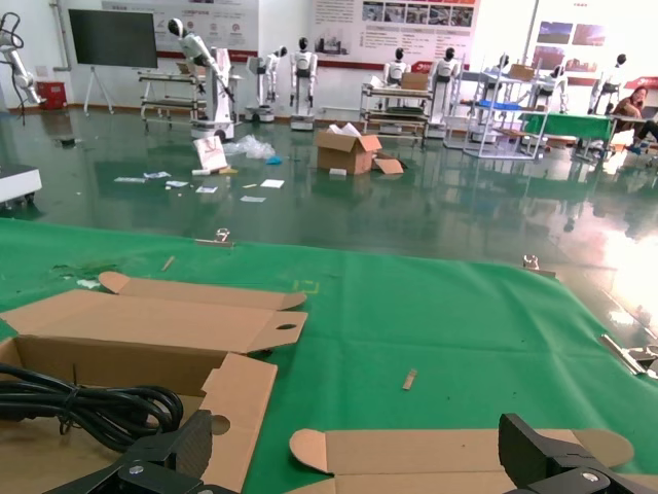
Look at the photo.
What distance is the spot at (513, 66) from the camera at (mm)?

5095 mm.

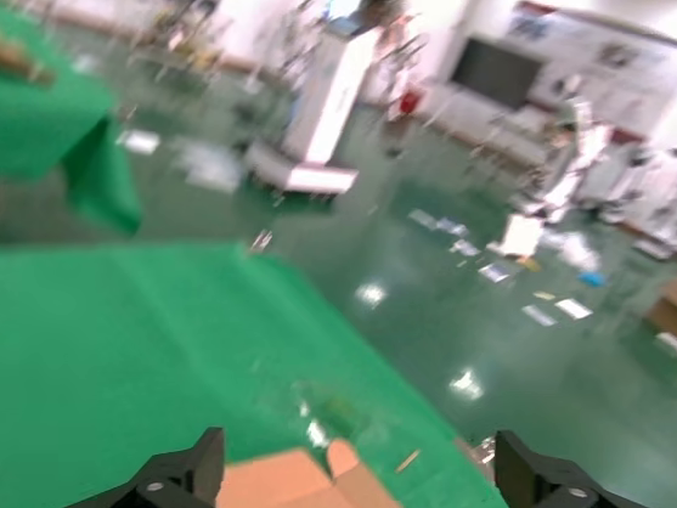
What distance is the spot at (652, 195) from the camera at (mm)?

5386 mm.

